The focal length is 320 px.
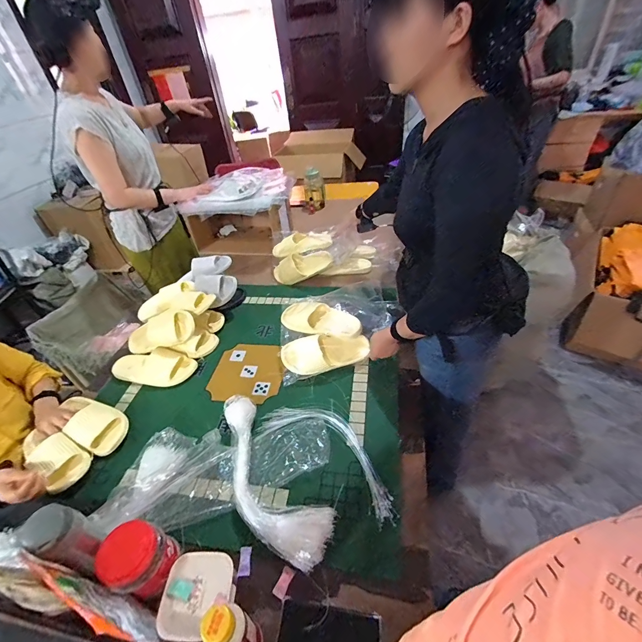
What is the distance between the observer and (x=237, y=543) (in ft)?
2.027

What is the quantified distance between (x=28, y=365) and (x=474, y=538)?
1.568m

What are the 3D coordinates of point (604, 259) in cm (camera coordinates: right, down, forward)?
(147.9, -32.1, 165.5)

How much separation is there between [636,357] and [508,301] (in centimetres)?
151.3

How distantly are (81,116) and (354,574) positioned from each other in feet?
5.127

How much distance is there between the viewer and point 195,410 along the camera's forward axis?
868 millimetres

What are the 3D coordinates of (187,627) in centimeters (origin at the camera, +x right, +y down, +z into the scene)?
(-20.8, 47.7, 49.4)

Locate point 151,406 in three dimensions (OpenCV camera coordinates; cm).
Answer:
(-47.0, 23.7, 88.3)

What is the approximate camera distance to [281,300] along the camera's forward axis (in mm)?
1160

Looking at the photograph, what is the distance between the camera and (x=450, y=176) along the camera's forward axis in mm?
681

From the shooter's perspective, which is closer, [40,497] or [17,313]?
[40,497]

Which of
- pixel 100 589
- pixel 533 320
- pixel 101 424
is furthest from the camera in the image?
pixel 533 320

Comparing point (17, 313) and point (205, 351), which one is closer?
point (205, 351)

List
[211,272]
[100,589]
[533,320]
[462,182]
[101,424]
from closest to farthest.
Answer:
[100,589]
[462,182]
[101,424]
[211,272]
[533,320]

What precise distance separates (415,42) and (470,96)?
0.132m

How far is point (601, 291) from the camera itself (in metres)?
1.543

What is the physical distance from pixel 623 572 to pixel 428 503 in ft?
3.950

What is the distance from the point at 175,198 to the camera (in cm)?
138.2

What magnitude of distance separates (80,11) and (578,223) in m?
2.903

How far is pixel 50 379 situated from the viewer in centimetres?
95.4

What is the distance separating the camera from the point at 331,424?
78.2cm

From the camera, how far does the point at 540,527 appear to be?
115.0cm
